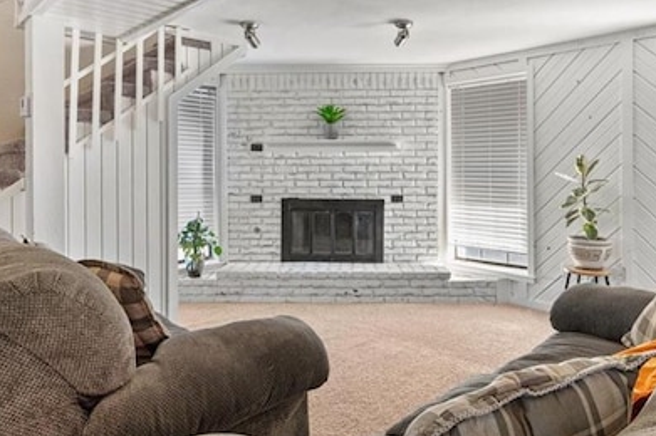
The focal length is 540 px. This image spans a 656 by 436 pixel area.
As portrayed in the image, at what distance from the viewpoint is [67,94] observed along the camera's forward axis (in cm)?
359

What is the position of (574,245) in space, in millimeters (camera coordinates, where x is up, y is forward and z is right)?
(-194, 4032, 1820)

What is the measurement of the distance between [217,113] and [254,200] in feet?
3.07

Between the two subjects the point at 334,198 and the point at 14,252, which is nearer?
the point at 14,252

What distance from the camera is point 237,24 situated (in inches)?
146

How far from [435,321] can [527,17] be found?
2.37 m

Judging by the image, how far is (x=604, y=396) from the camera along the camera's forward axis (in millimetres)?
850

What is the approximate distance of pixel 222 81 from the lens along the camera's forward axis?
17.3ft

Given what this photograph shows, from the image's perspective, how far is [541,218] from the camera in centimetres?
476

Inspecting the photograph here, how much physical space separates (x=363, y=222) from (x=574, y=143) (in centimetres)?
205

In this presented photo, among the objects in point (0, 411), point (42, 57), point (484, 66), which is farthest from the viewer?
point (484, 66)

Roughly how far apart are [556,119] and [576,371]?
13.6 feet

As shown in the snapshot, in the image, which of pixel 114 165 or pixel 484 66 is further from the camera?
pixel 484 66

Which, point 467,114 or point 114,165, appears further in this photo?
point 467,114

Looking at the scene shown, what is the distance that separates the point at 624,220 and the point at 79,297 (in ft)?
13.4

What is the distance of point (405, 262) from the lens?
5366 mm

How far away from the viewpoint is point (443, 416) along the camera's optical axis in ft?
2.30

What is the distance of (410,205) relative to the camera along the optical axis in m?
5.37

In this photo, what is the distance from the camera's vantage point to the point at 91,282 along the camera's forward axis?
51.7 inches

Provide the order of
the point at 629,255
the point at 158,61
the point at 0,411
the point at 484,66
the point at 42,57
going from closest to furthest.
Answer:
1. the point at 0,411
2. the point at 42,57
3. the point at 158,61
4. the point at 629,255
5. the point at 484,66

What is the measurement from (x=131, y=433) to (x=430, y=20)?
3.14m

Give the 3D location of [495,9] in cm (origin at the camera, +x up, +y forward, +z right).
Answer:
(133, 333, 106)

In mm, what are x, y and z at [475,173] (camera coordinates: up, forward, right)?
(440, 5217, 1427)
